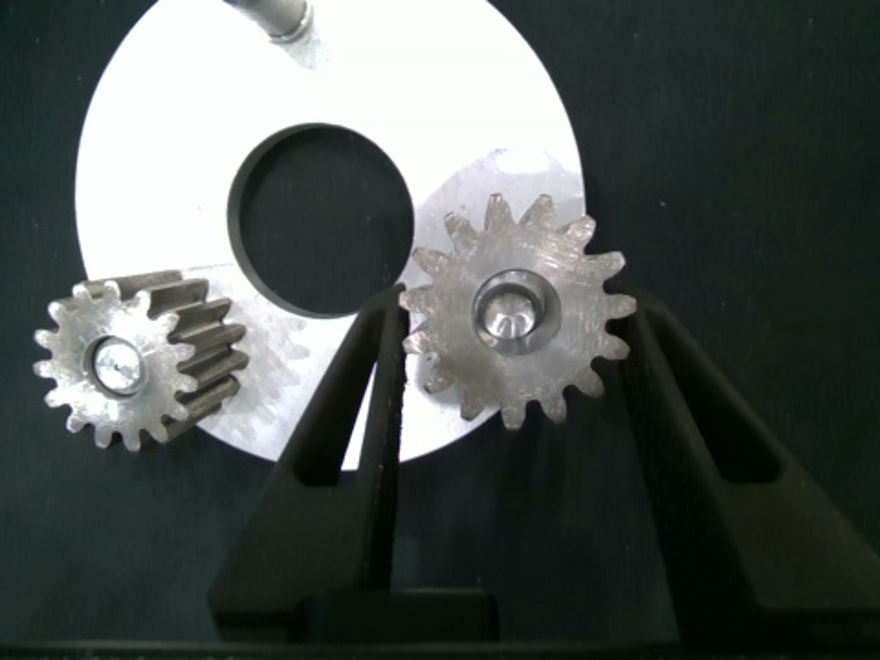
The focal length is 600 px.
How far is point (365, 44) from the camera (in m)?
0.146
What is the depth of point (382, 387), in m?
0.094
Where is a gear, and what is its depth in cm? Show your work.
Pixel: (516, 308)
Edge pixels: (403, 307), (625, 316)
Apparent size = √((625 − 403)² + (316 − 307)²) = 222 px
Actual size ≈ 3.9 cm
Distance from the camera = focal length × actual size / apparent size = 600 × 3.9 / 222 = 10.5 cm
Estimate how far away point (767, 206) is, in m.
0.150
